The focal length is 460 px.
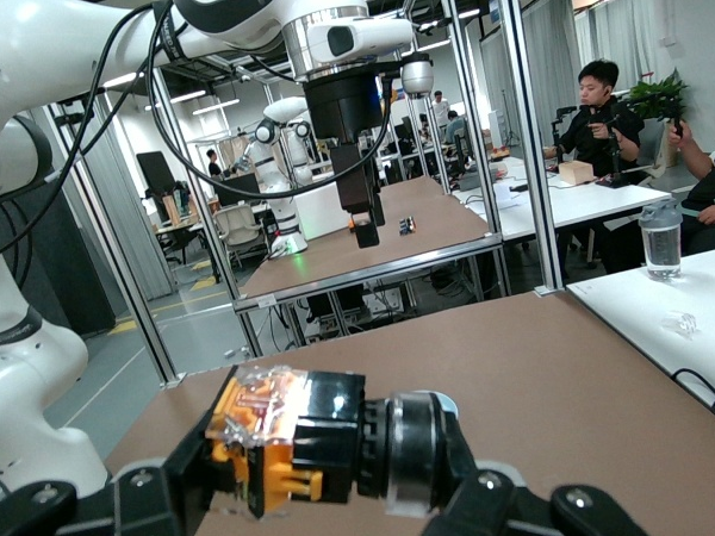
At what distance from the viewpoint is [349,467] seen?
120mm

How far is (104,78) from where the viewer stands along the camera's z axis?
502 mm

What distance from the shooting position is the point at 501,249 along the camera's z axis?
1.962 meters

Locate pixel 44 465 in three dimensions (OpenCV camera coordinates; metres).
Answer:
(-0.433, 0.273, 0.639)

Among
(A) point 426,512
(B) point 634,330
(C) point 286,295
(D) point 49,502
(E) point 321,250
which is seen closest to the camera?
(D) point 49,502

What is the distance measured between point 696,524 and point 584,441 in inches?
7.30

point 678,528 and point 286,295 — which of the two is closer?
point 678,528

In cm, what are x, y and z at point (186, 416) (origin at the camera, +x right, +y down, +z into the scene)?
(-43.1, 37.4, 116.5)

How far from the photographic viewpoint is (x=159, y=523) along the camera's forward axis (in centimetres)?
9.3

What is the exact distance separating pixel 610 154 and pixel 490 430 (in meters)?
2.166

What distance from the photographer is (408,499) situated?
122 mm

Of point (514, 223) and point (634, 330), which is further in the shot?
point (514, 223)

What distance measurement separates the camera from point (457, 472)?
0.387ft

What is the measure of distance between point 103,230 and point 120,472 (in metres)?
0.646

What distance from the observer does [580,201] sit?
2142 mm

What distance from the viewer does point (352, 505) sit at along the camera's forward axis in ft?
2.441

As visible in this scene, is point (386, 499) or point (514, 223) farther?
point (514, 223)

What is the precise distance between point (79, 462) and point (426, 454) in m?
0.754

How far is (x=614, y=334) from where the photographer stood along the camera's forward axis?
3.319 feet

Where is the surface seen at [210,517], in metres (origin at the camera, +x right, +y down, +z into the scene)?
(-0.256, 0.434, 0.802)

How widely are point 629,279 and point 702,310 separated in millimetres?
236

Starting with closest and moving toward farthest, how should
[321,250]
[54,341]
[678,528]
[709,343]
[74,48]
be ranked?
[74,48] → [678,528] → [54,341] → [709,343] → [321,250]

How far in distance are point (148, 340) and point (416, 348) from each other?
795 mm
